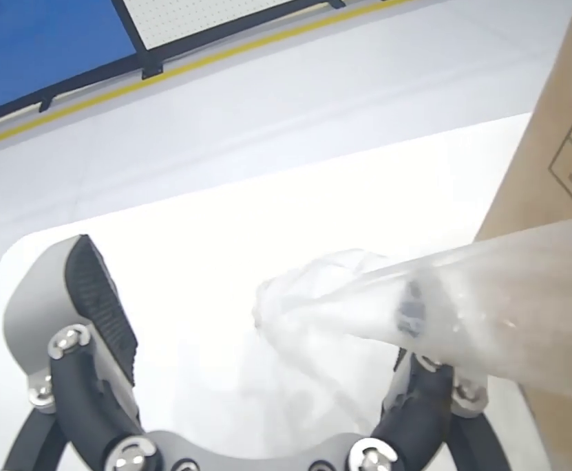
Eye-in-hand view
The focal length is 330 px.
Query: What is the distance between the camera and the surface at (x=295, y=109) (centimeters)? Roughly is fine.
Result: 144
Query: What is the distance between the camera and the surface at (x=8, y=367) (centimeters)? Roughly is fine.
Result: 23
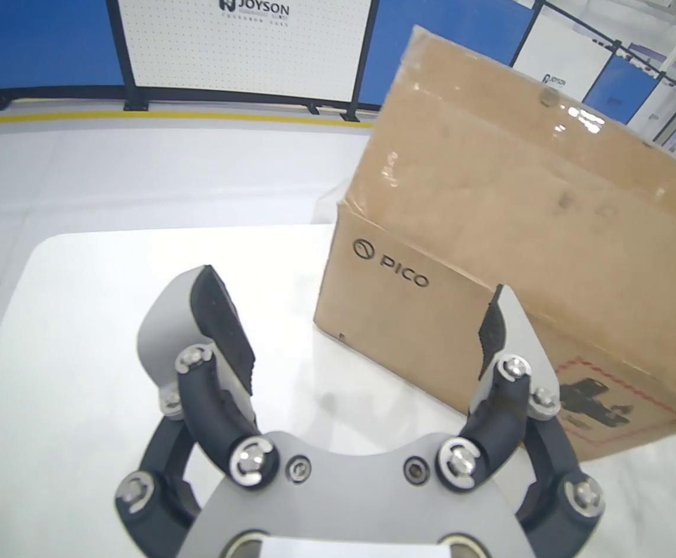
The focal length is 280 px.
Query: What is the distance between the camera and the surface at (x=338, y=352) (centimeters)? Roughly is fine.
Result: 32
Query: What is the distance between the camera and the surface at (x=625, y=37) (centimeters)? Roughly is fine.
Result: 305
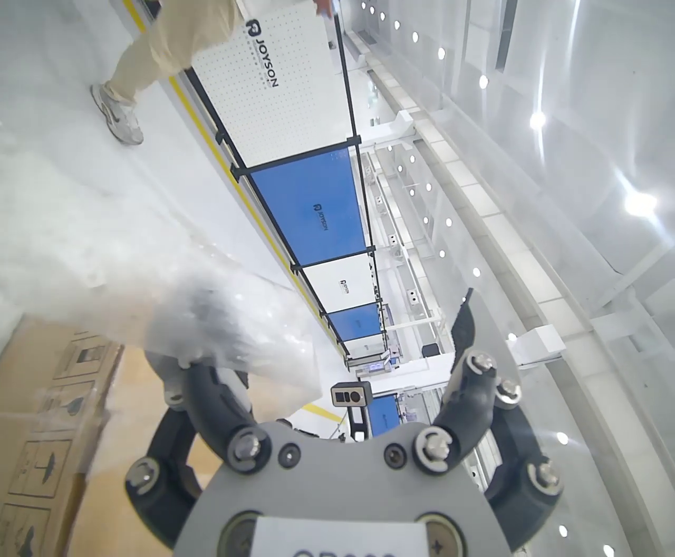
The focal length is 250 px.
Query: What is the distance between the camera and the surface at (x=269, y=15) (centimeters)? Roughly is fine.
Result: 146
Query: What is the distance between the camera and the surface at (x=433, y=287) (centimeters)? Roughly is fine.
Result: 727
